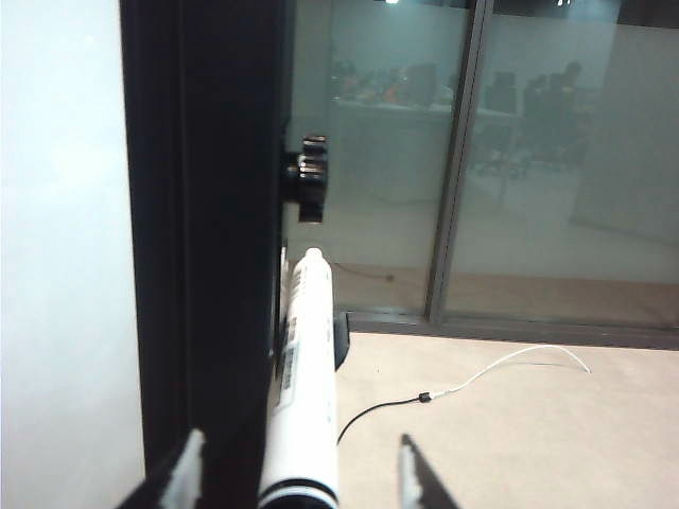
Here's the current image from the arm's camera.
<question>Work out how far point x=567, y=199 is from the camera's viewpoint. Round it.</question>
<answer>177 centimeters</answer>
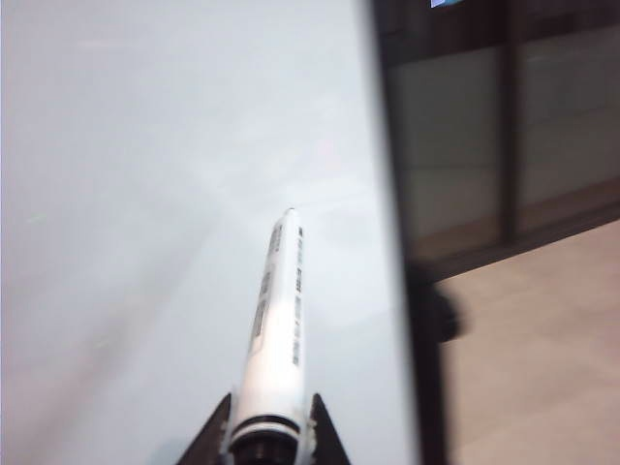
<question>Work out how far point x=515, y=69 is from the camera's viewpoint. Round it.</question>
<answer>219 centimeters</answer>
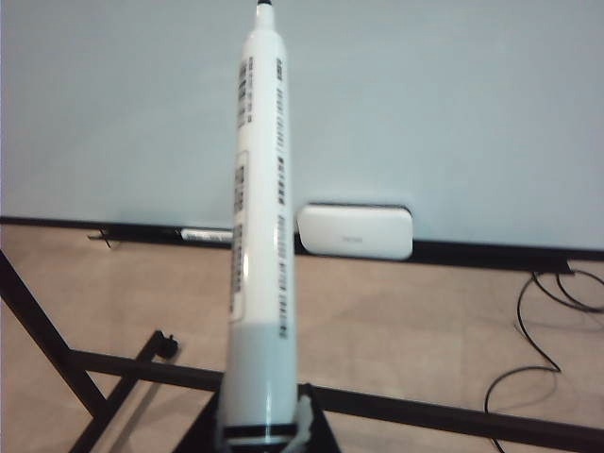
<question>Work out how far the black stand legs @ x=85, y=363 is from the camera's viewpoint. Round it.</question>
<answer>93 centimeters</answer>
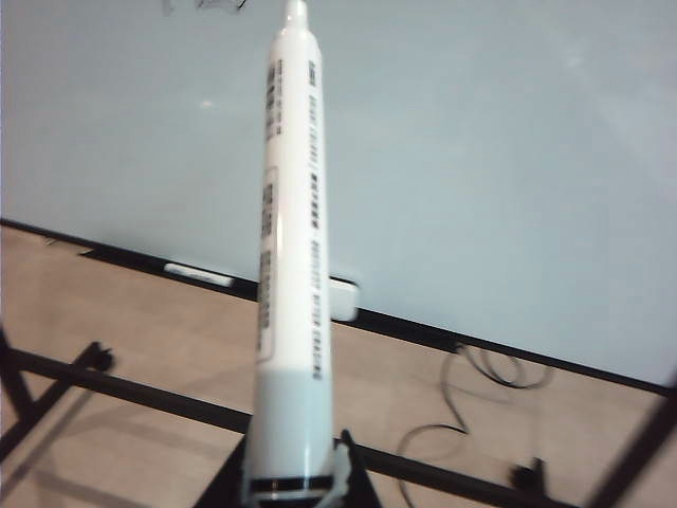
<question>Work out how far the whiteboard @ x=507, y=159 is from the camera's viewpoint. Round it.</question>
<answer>54 centimeters</answer>
